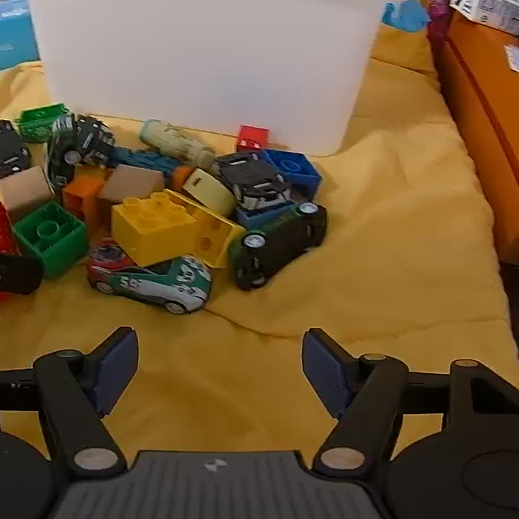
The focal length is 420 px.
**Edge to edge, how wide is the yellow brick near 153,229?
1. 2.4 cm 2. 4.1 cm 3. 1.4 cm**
2. 4.1 cm

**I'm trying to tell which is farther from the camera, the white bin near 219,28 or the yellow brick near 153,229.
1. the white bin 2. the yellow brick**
1. the white bin

